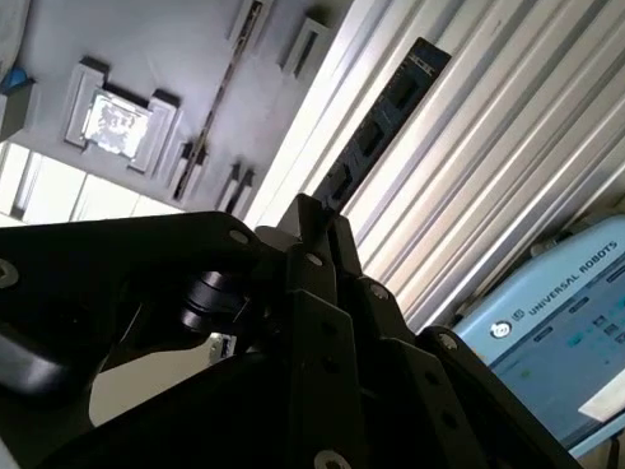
[request] Which has the larger depth value, the point at [542, 358] or the point at [519, 63]?
a. the point at [542, 358]
b. the point at [519, 63]
[reply] a.
[request] Estimate the camera's range to the point at [363, 42].
a. 32.3 cm
b. 15.6 cm
[reply] a.
[request] distance the point at [119, 143] and the point at [66, 354]
a. 19.2 cm
b. 28.4 cm
c. 13.0 cm
[reply] b.
